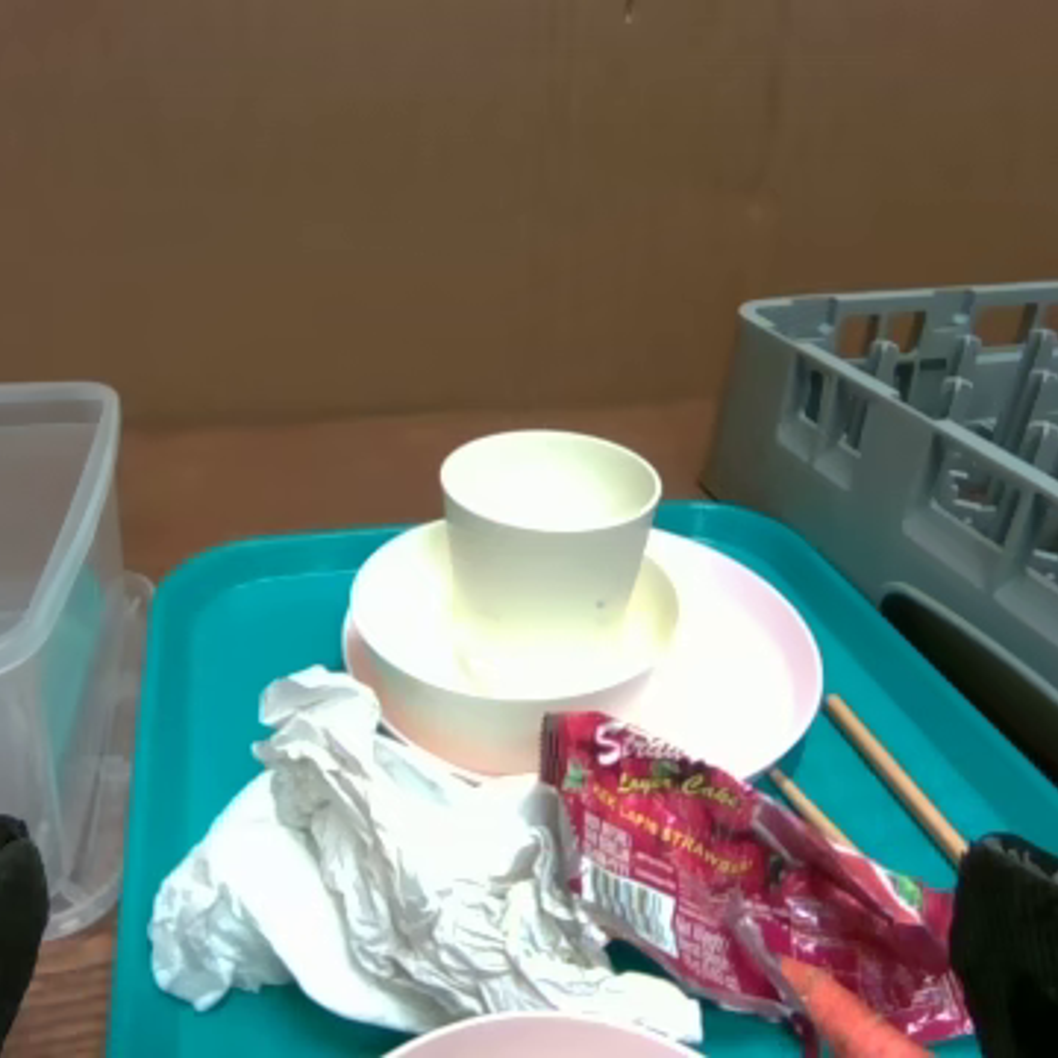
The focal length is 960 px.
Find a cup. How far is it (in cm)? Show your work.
Location: (548, 495)
Edges: (451, 563), (644, 548)
Size in pixels = √((644 - 451)² + (563 - 548)²) = 194 px
Actual size ≈ 6.6 cm
Depth = focal length · actual size / size in pixels = 960 · 6.6 / 194 = 32.7 cm
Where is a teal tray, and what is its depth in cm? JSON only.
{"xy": [248, 606], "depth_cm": 41.8}
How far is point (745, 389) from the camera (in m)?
0.503
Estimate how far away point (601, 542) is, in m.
0.312
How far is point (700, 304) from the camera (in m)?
0.635
